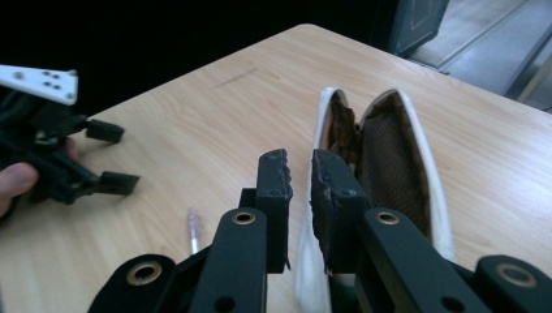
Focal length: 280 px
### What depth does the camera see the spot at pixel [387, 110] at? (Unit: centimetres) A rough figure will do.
The depth is 26 centimetres.

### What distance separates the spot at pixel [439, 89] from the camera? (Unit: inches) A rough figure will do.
17 inches, roughly.

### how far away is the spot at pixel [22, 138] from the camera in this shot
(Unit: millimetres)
I'd say 249 millimetres.

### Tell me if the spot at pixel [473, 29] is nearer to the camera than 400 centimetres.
yes

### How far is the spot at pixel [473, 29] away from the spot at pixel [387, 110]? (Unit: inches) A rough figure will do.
Looks like 88 inches.

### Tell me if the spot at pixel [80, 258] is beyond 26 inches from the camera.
no

